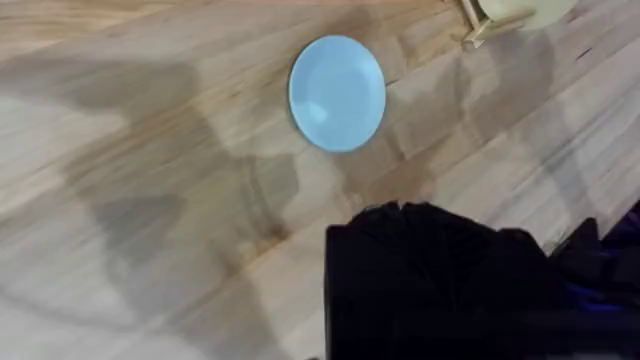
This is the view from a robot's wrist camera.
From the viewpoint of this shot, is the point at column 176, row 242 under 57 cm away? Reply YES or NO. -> YES
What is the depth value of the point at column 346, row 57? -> 37.5 cm
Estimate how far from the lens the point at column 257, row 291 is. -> 35.7 cm
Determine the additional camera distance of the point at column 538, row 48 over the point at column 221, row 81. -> 21.0 cm
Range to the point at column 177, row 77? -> 30.6 cm
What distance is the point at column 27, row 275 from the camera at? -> 26.8 cm
